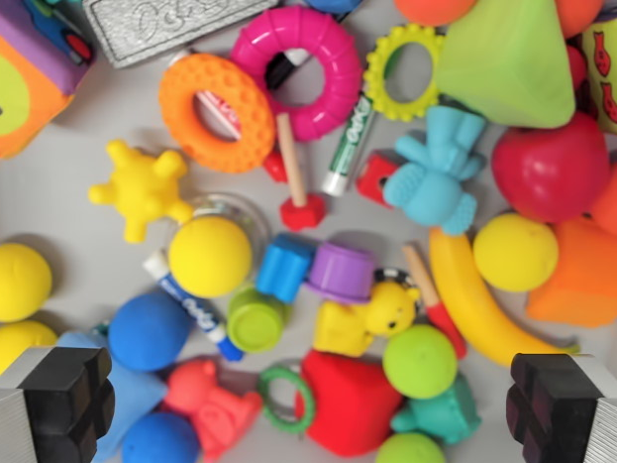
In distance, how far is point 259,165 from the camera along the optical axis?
37.3 centimetres

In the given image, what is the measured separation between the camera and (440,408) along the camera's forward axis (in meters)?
0.423

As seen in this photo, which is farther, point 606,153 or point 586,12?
point 606,153

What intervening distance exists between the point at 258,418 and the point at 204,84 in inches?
12.26

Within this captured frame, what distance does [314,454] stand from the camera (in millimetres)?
493

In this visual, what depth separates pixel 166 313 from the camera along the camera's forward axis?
40.7 cm

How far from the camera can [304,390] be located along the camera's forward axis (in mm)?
434

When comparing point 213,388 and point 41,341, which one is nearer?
point 41,341

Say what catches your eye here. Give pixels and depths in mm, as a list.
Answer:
- yellow ball (209, 255): 366 mm
- red block (349, 405): 423 mm
- yellow spiky star (142, 187): 358 mm
- banana (477, 304): 397 mm
- blue peg (284, 268): 398 mm
- yellow duck (367, 317): 408 mm

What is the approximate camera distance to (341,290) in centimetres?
38.4

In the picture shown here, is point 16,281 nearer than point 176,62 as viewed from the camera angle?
No

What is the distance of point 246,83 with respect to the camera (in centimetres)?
33.3

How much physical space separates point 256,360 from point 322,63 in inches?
10.45

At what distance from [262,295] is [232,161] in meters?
0.115

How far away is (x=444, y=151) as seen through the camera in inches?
14.36

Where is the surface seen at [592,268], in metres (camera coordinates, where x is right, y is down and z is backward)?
(0.218, 0.028, -0.383)

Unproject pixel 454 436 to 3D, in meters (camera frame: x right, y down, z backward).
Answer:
(0.125, 0.176, -0.430)

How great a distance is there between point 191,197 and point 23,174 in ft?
0.432
